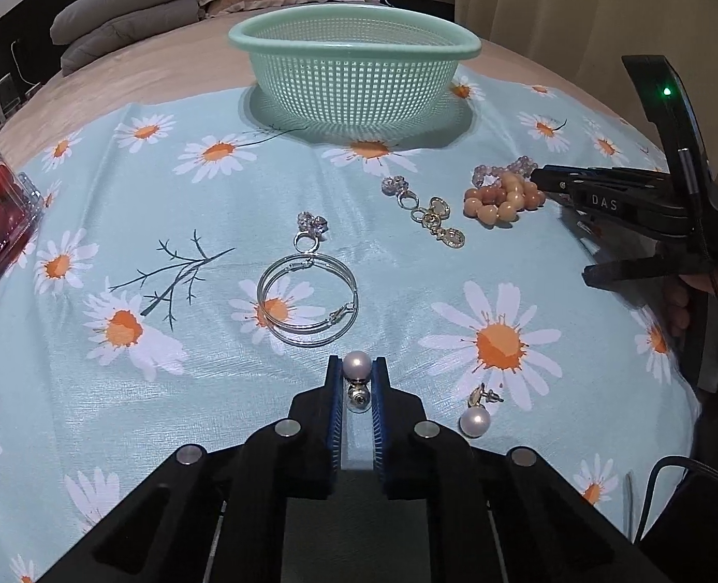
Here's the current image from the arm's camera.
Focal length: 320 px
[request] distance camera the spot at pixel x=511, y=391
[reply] About 12cm.
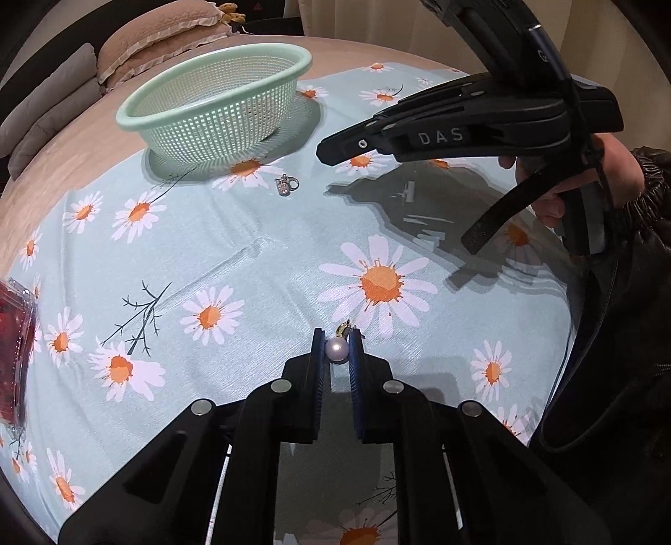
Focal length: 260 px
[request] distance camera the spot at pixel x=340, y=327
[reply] About 14cm.
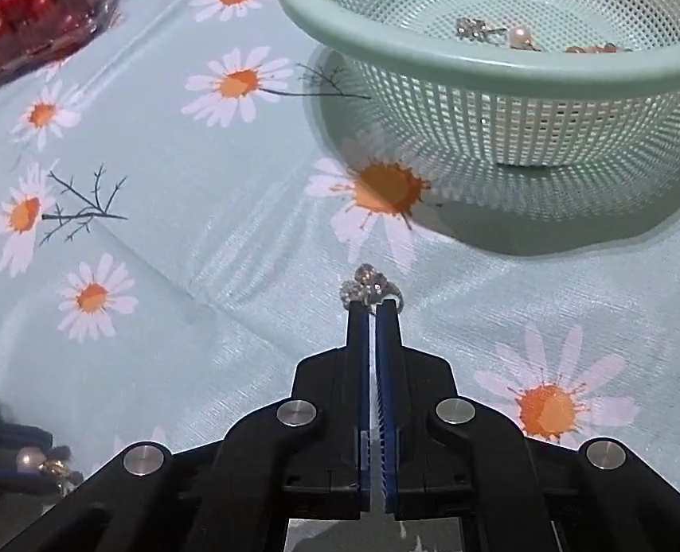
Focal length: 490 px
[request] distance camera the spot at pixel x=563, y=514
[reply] About 7cm.
